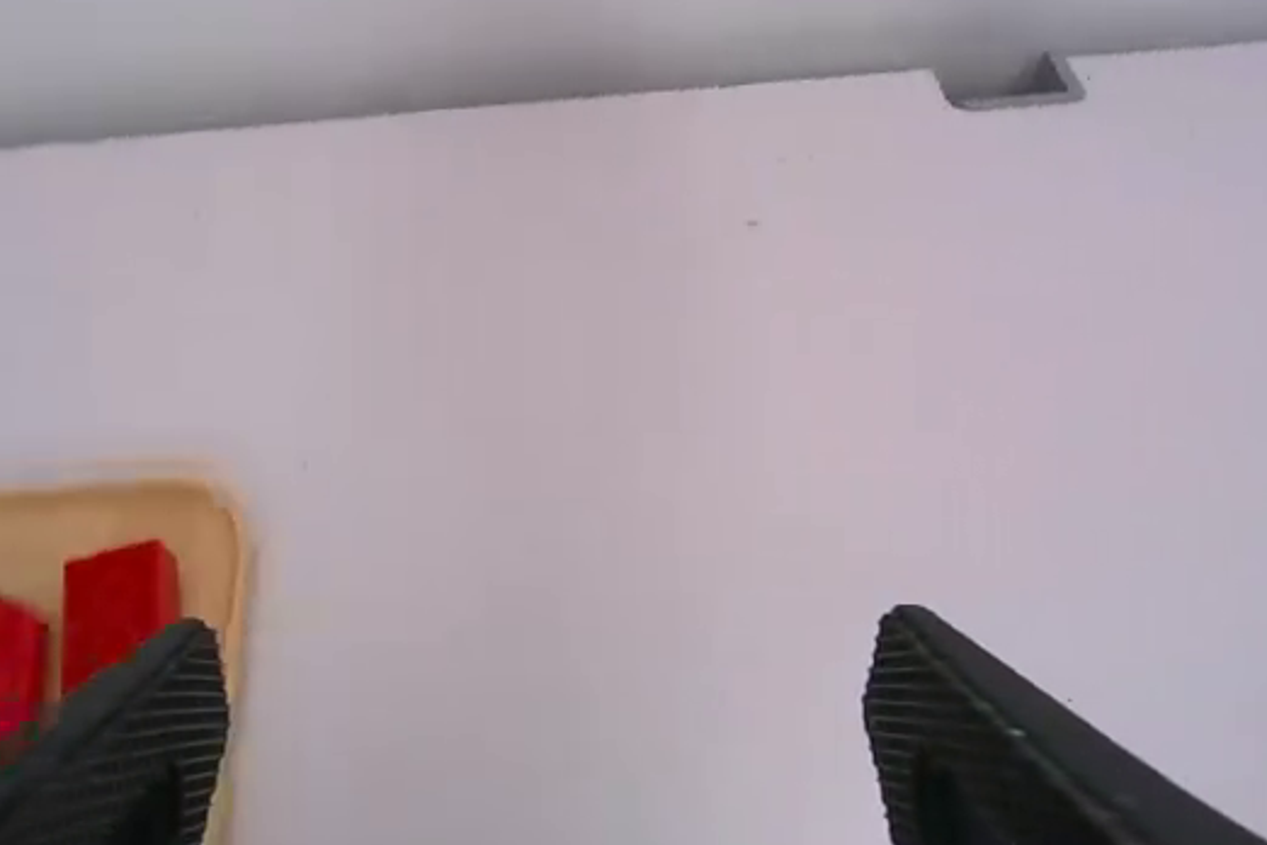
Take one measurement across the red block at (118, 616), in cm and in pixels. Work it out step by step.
True size ≈ 3.5 cm
Endpoints: (64, 616), (178, 616)
Apparent size = 178 − 64 = 114 px
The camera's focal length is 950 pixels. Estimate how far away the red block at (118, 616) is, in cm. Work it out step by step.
Distance from the camera = focal length × true size ÷ apparent size = 950 × 3.5 ÷ 114 = 29.2 cm
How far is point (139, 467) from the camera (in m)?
0.357
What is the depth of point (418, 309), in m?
0.395
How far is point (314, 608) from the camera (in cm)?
32.5
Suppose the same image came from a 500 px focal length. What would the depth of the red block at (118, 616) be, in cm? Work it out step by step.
Distance from the camera = focal length × true size ÷ apparent size = 500 × 3.5 ÷ 114 = 15.4 cm
